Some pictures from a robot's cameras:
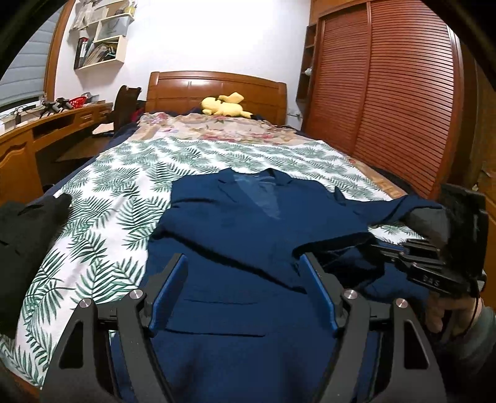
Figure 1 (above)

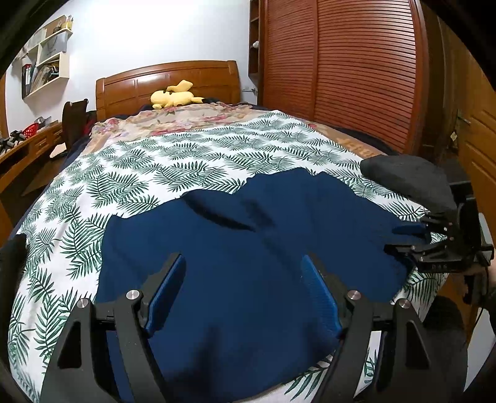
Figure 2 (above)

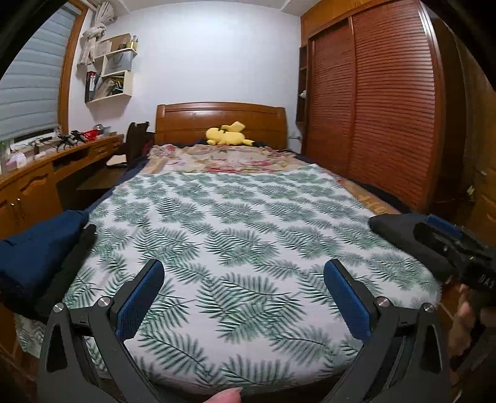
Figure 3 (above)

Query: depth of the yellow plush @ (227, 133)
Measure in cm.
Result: 175 cm.
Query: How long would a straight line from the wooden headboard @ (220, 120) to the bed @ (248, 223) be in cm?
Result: 159 cm.
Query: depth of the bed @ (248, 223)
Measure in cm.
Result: 61 cm.
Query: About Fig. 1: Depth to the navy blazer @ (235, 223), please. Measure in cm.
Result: 36 cm.
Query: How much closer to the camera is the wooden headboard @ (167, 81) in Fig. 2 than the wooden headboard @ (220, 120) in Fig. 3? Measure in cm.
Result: 47 cm.
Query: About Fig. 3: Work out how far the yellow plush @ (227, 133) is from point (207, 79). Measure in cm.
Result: 71 cm.
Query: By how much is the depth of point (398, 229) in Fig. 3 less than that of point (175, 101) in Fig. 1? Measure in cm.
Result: 105 cm.
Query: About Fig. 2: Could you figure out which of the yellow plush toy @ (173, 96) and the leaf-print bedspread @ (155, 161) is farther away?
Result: The yellow plush toy.
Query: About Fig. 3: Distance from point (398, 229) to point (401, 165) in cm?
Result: 49 cm.
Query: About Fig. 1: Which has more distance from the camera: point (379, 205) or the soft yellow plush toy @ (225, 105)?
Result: The soft yellow plush toy @ (225, 105).
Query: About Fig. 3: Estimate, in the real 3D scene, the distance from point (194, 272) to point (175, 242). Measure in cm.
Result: 13 cm.
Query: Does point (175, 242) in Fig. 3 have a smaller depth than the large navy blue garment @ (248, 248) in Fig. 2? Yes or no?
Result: No.
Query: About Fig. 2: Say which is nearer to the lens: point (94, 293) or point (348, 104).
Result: Point (94, 293).
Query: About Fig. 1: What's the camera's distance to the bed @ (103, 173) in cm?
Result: 49 cm.
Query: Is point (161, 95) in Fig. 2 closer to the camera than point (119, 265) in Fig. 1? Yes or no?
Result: No.
